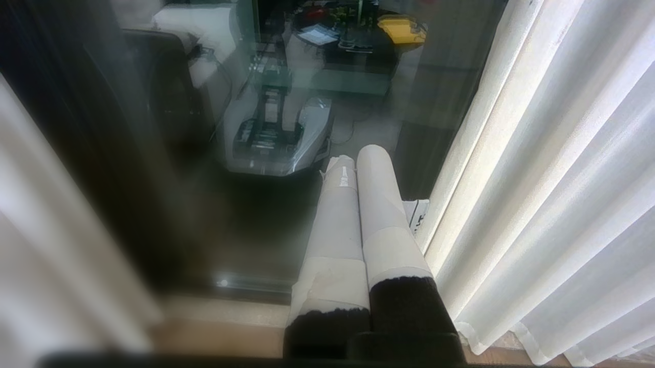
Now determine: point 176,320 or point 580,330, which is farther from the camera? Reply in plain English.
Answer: Of the two, point 176,320 and point 580,330, the farther is point 176,320.
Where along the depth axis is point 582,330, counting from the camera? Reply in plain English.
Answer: The camera is separated from point 582,330 by 88.3 centimetres.
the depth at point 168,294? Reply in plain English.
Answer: The camera is separated from point 168,294 by 114.4 centimetres.
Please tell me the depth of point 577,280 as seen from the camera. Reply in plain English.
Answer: The camera is separated from point 577,280 by 82.7 centimetres.
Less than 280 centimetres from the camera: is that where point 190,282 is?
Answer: yes
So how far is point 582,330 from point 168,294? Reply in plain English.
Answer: Straight-line distance, point 582,330 to point 168,294: 128.2 centimetres.
